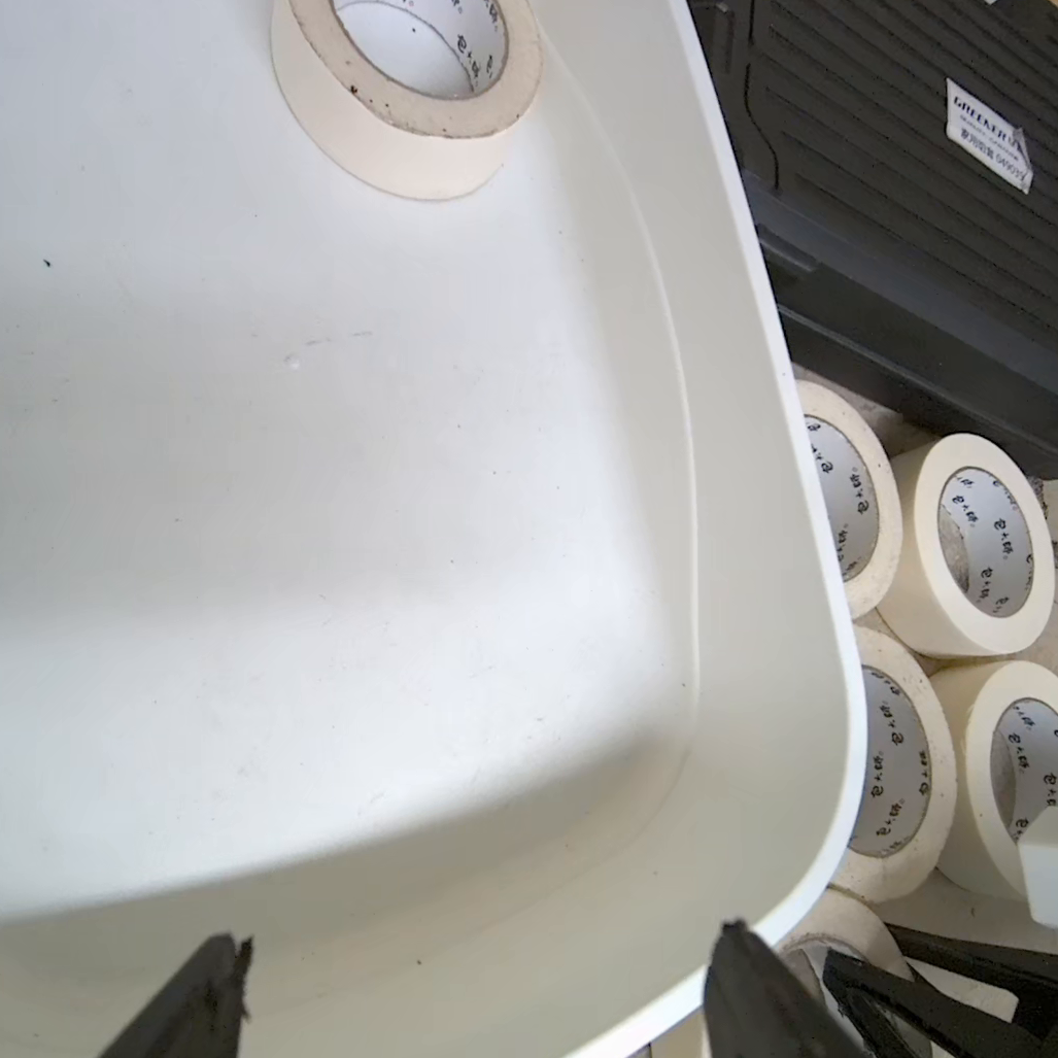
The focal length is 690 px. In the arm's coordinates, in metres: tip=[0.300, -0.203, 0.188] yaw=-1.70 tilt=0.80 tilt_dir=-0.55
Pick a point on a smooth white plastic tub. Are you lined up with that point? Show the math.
Smooth white plastic tub: pixel (165, 540)
Where the gripper would land, going straight down: (302, 847)
Gap right in the image ~ -0.055 m
Gap up in the image ~ 0.101 m
Image right, in the arm's axes = (cos(yaw), sin(yaw)) = (cos(-1.70), sin(-1.70)) = (-0.129, -0.992)
Image up, in the arm's axes = (-sin(yaw), cos(yaw)) = (0.992, -0.129)
Move = gap right * image right + gap up * image up = -0.055 * (-0.129, -0.992) + 0.101 * (0.992, -0.129) = (0.107, 0.042) m
New position = tip + move = (0.300, -0.203) + (0.107, 0.042) = (0.407, -0.161) m
Distance to move = sqrt(0.107**2 + 0.042**2) = 0.115 m
Lined up (within 0.02 m)? 0.115 >= 0.02, so no
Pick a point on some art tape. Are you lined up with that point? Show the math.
Art tape: pixel (852, 468)
Where the gripper would land, going straight down: (302, 847)
Gap right in the image ~ 0.265 m
Gap up in the image ~ 0.167 m
Image right, in the arm's axes = (cos(yaw), sin(yaw)) = (cos(-1.70), sin(-1.70)) = (-0.129, -0.992)
Image up, in the arm's axes = (-sin(yaw), cos(yaw)) = (0.992, -0.129)
Move = gap right * image right + gap up * image up = 0.265 * (-0.129, -0.992) + 0.167 * (0.992, -0.129) = (0.131, -0.284) m
New position = tip + move = (0.300, -0.203) + (0.131, -0.284) = (0.431, -0.487) m
Distance to move = sqrt(0.131**2 + (-0.284)**2) = 0.313 m
Lined up (within 0.02 m)? 0.313 >= 0.02, so no
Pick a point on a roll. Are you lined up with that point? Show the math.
Roll: pixel (968, 502)
Where the gripper would land, going straight down: (302, 847)
Gap right in the image ~ 0.380 m
Gap up in the image ~ 0.171 m
Image right, in the arm's axes = (cos(yaw), sin(yaw)) = (cos(-1.70), sin(-1.70)) = (-0.129, -0.992)
Image up, in the arm's axes = (-sin(yaw), cos(yaw)) = (0.992, -0.129)
Move = gap right * image right + gap up * image up = 0.380 * (-0.129, -0.992) + 0.171 * (0.992, -0.129) = (0.121, -0.399) m
New position = tip + move = (0.300, -0.203) + (0.121, -0.399) = (0.421, -0.602) m
Distance to move = sqrt(0.121**2 + (-0.399)**2) = 0.417 m
Lined up (within 0.02 m)? 0.417 >= 0.02, so no
